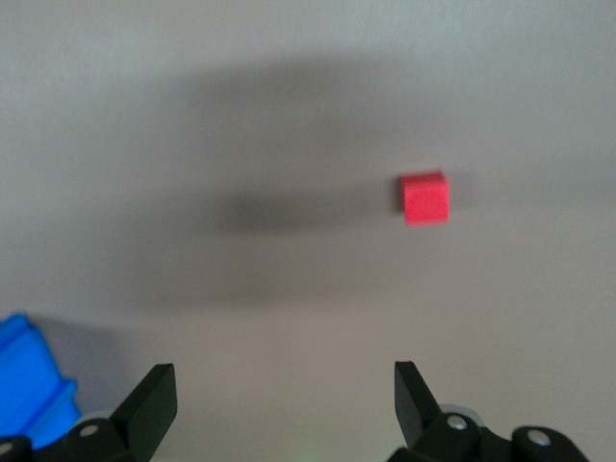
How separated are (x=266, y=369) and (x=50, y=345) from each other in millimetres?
297

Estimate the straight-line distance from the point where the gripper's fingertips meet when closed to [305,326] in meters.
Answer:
0.27

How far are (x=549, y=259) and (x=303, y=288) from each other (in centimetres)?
24.4

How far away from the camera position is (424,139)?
0.32 metres

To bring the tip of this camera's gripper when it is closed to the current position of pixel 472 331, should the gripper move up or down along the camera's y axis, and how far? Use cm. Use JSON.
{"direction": "down", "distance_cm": 4.8}

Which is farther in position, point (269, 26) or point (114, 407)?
point (114, 407)

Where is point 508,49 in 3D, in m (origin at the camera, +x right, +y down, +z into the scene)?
(0.152, -0.140, 0.282)

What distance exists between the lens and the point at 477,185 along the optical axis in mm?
332

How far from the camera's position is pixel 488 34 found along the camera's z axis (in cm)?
27.9

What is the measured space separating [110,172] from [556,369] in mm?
522

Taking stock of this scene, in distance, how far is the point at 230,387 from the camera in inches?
19.30

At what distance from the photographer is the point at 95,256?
0.42 metres

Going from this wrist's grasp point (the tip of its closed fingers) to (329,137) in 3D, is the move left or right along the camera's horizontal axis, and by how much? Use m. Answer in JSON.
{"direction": "right", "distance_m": 0.028}

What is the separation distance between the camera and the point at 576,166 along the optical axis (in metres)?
0.31

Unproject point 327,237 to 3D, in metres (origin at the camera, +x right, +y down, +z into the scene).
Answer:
(0.017, 0.005, 0.373)

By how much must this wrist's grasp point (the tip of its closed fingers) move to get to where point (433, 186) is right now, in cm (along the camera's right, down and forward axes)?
(11.3, -9.8, 14.4)

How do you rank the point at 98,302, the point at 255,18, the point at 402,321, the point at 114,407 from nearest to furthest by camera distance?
the point at 255,18
the point at 402,321
the point at 98,302
the point at 114,407

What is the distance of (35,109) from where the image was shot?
350 millimetres

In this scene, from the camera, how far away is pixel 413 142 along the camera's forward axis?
32.2 centimetres

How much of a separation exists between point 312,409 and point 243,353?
124mm

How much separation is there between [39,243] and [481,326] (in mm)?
502

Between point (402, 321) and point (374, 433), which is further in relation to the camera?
point (374, 433)

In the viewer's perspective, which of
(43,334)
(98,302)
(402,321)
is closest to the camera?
(402,321)

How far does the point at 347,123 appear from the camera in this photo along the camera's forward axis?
322mm

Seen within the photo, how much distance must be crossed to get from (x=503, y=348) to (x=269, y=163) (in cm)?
32.2

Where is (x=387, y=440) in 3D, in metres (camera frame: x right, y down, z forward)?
(0.104, 0.281, 0.499)
